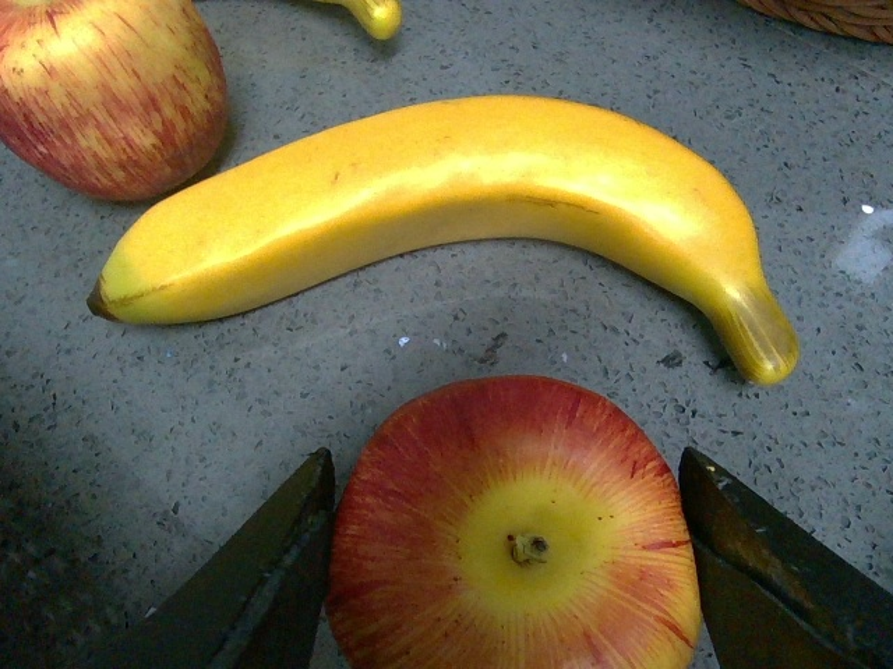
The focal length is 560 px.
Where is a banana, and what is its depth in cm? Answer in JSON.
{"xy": [364, 191], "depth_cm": 14.8}
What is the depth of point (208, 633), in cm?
6.0
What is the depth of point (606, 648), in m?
0.078
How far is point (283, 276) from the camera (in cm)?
15.8
